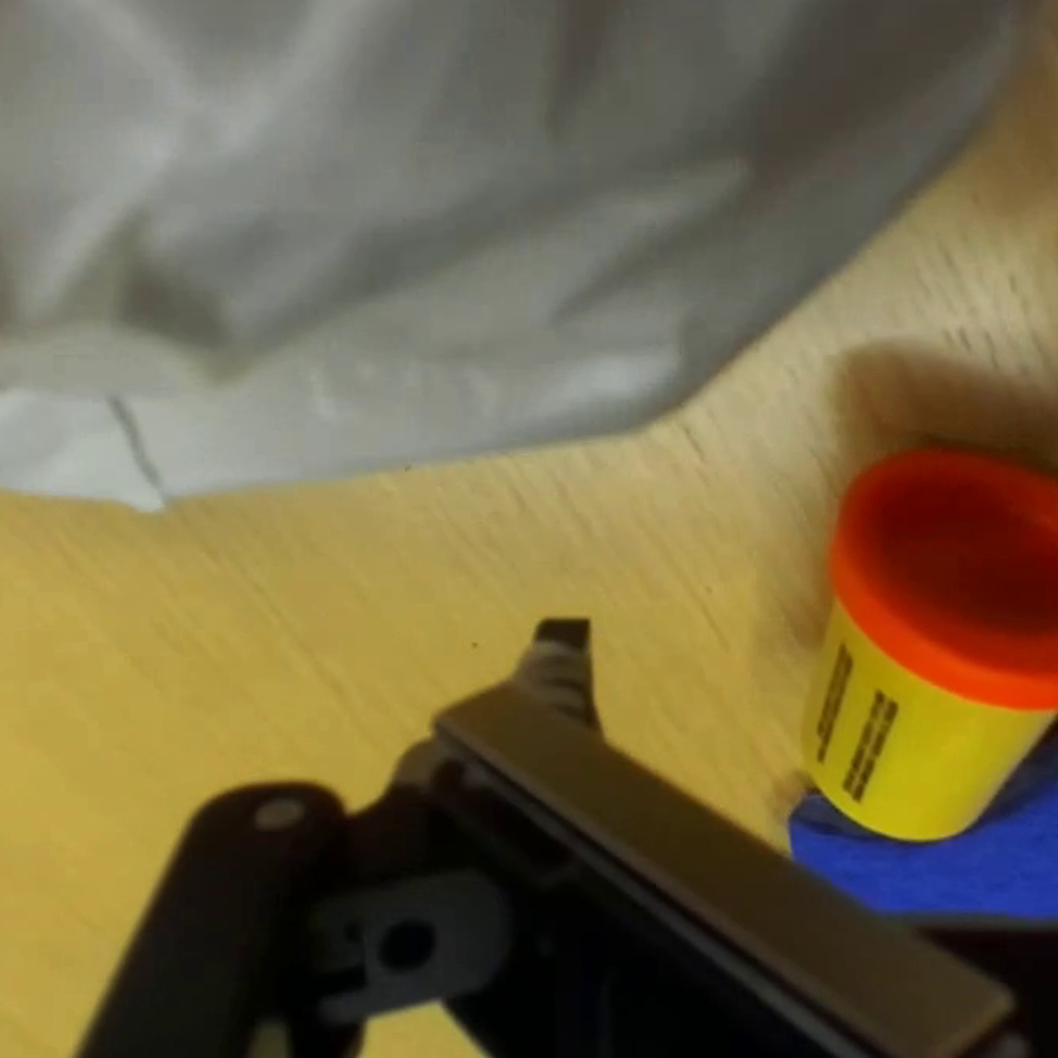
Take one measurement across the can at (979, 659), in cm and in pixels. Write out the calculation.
True size ≈ 6.5 cm
Endpoints: (953, 834), (1009, 463)
Size in pixels = √((1009 − 953)² + (834 − 463)²) = 375 px
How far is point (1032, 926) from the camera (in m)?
0.095
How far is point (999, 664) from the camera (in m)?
0.167
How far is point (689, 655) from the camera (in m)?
0.232
